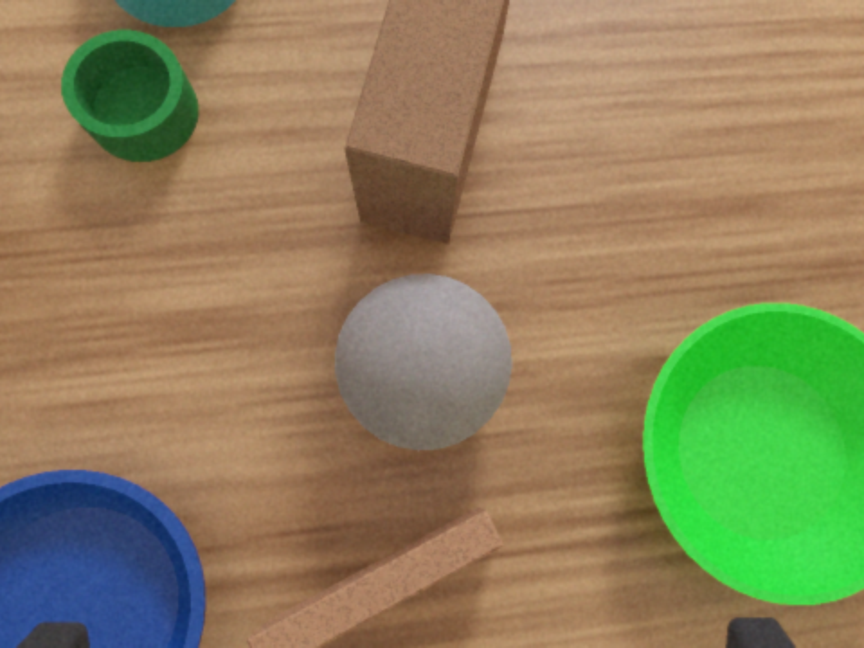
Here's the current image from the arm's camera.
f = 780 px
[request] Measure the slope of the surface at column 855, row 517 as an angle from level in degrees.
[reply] 50
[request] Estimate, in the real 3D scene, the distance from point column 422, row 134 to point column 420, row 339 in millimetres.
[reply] 58
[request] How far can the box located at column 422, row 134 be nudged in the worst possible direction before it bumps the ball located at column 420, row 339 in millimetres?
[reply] 20
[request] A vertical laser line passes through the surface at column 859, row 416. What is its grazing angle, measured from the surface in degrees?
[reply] 40
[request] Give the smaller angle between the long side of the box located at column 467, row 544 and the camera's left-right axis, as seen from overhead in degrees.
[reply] 27
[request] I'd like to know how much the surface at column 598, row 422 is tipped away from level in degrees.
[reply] 0
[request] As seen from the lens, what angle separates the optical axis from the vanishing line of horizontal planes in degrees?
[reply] 78
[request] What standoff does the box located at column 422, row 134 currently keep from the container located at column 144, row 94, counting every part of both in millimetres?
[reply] 66
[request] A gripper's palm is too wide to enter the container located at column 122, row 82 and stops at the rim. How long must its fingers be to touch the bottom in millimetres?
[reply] 17
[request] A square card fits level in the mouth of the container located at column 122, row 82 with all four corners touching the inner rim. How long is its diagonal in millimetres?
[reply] 31
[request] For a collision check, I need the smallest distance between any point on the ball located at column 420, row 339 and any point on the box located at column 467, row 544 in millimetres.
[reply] 21
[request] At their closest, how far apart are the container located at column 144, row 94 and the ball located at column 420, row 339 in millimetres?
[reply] 92
